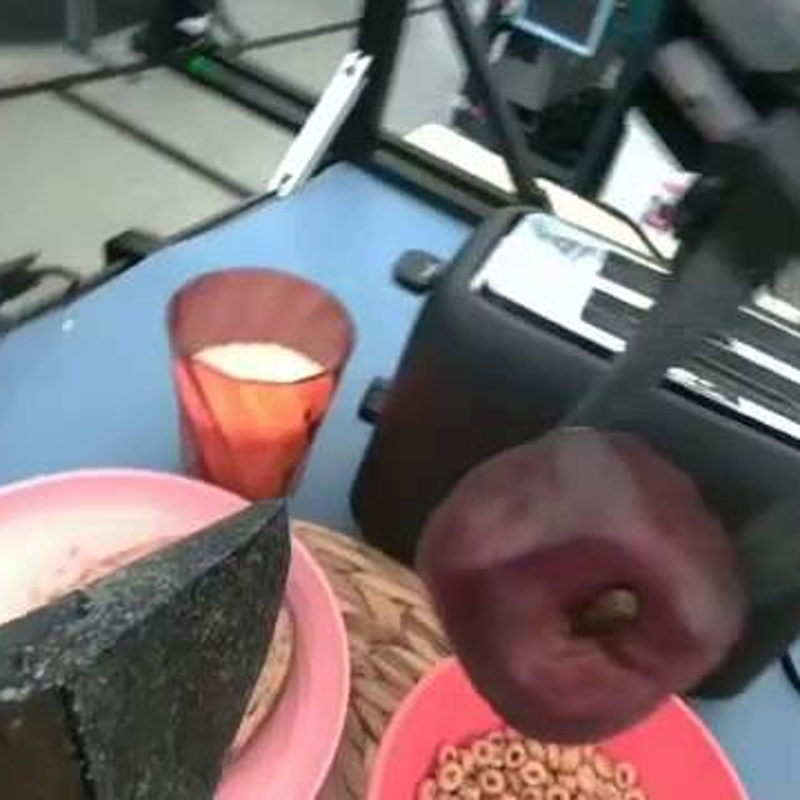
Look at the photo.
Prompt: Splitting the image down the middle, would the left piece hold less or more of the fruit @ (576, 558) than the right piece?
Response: less

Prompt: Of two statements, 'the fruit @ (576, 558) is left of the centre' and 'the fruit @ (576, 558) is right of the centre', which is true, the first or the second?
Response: the second

